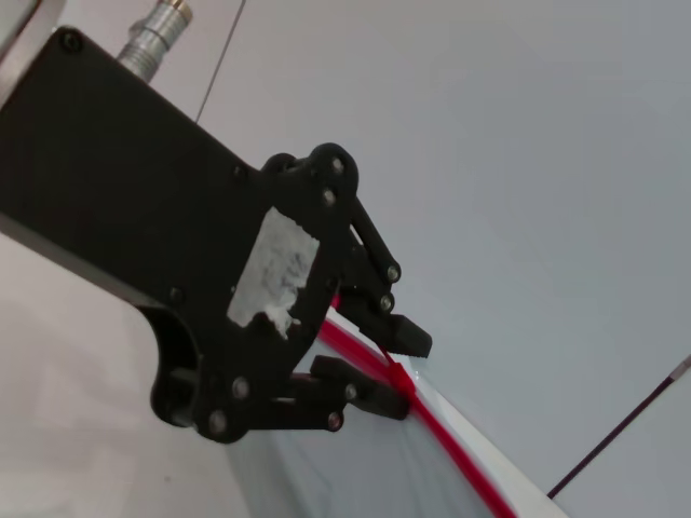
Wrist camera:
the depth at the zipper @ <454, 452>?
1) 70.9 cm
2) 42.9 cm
2) 42.9 cm
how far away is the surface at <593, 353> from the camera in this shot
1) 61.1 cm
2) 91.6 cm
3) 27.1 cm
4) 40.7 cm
4) 40.7 cm
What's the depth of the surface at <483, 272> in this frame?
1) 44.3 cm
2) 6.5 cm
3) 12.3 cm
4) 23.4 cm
1) 44.3 cm
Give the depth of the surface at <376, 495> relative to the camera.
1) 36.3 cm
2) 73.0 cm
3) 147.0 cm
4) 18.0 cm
1) 36.3 cm
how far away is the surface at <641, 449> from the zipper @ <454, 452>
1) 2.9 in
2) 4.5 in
2) 4.5 in
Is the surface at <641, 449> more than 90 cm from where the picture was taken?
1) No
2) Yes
1) No
